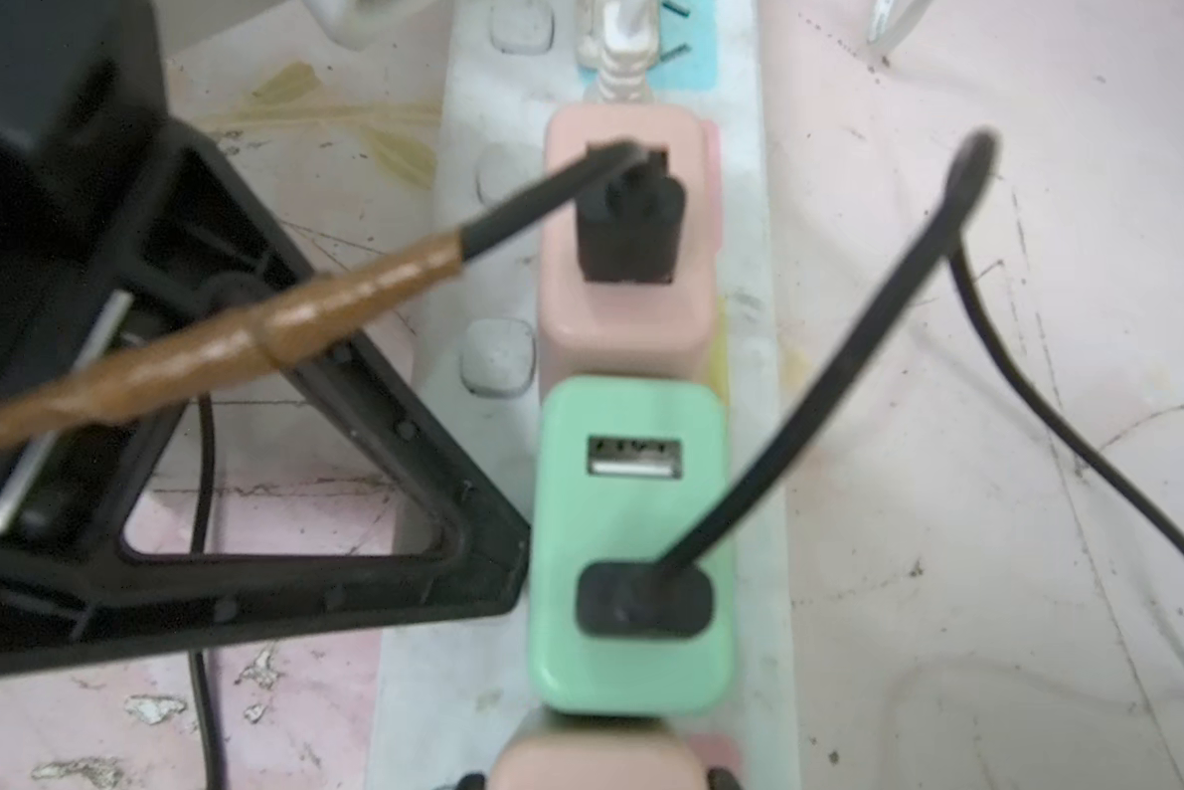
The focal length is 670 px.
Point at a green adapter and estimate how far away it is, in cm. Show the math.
Location: (633, 440)
Endpoints: (631, 378), (631, 715)
Size in pixels = 715 - 378 = 337 px
Physical size ≈ 4.2 cm
Depth = focal length × physical size / size in pixels = 670 × 4.2 / 337 = 8.4 cm
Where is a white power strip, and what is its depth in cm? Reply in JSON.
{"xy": [454, 689], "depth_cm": 12.6}
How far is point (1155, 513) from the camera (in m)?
0.164
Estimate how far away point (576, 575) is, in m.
0.086
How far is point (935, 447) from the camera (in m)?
0.168
